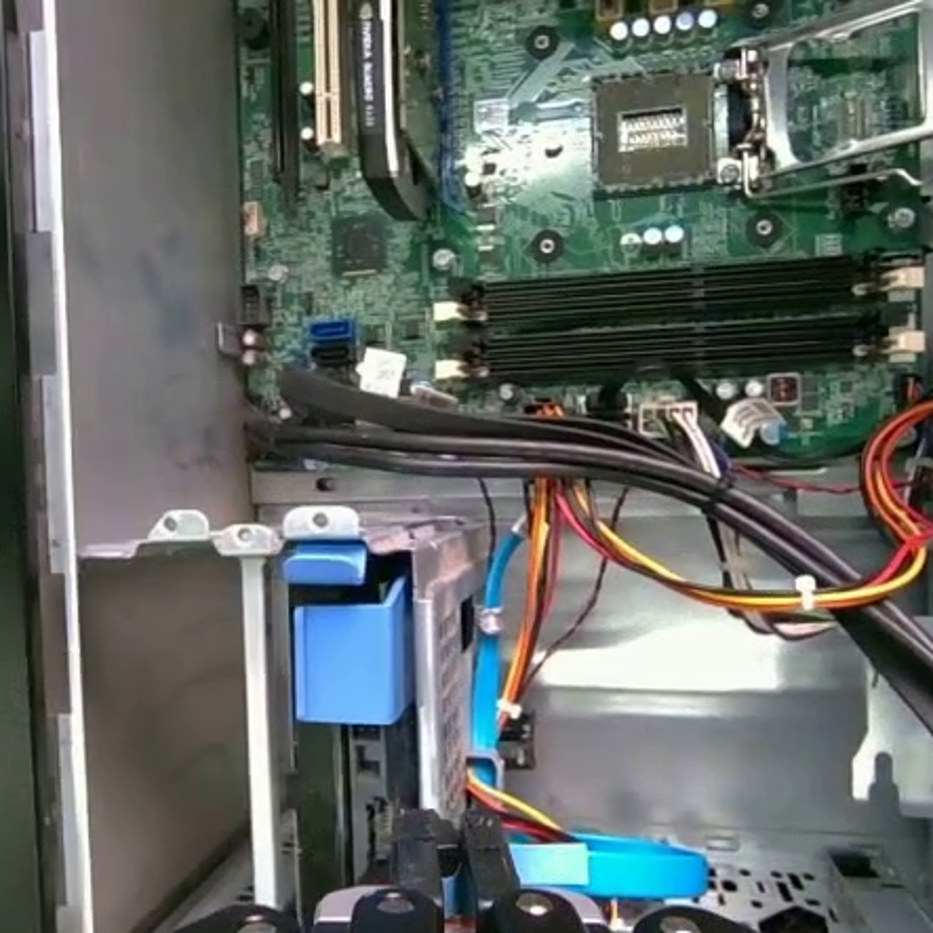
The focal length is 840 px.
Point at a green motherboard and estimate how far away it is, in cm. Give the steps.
Pixel: (540, 89)
Edges: (245, 227), (925, 227)
Size in the image = 925 - 245 = 680 px
Actual size ≈ 24.3 cm
Distance = focal length · actual size / size in the image = 840 · 24.3 / 680 = 30.0 cm
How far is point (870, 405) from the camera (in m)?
0.283
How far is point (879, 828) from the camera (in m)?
0.303
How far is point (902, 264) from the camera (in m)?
0.270
